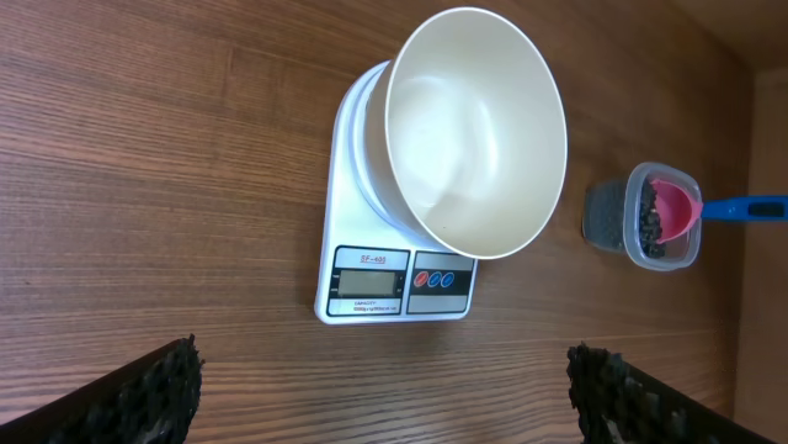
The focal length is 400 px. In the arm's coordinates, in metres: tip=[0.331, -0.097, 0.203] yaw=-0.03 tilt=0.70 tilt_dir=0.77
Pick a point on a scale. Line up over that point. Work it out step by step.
Scale: pixel (395, 279)
Where the gripper would land: (236, 276)
Gap right in the image ≈ 0.120 m
Gap up in the image ≈ -0.006 m
Image right, in the arm's axes = (cos(yaw), sin(yaw)) = (cos(-0.03), sin(-0.03)) = (1.000, -0.030)
Image up, in the arm's axes = (-sin(yaw), cos(yaw)) = (0.030, 1.000)
Move = gap right × image right + gap up × image up = 0.120 × (1.000, -0.030) + (-0.006) × (0.030, 1.000) = (0.120, -0.010) m
New position = tip + move = (0.331, -0.097) + (0.120, -0.010) = (0.451, -0.107) m
Length of the move = √(0.120² + (-0.010)²) = 0.120 m
Lined up already (within 0.02 m)? 0.120 ≥ 0.02, so no
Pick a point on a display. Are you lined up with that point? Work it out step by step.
Display: pixel (360, 283)
Where the gripper would land: (236, 276)
Gap right in the image ≈ 0.088 m
Gap up in the image ≈ -0.007 m
Image right, in the arm's axes = (cos(yaw), sin(yaw)) = (cos(-0.03), sin(-0.03)) = (1.000, -0.030)
Image up, in the arm's axes = (-sin(yaw), cos(yaw)) = (0.030, 1.000)
Move = gap right × image right + gap up × image up = 0.088 × (1.000, -0.030) + (-0.007) × (0.030, 1.000) = (0.088, -0.010) m
New position = tip + move = (0.331, -0.097) + (0.088, -0.010) = (0.419, -0.107) m
Length of the move = √(0.088² + (-0.010)²) = 0.089 m
Lined up (within 0.02 m)? 0.089 ≥ 0.02, so no
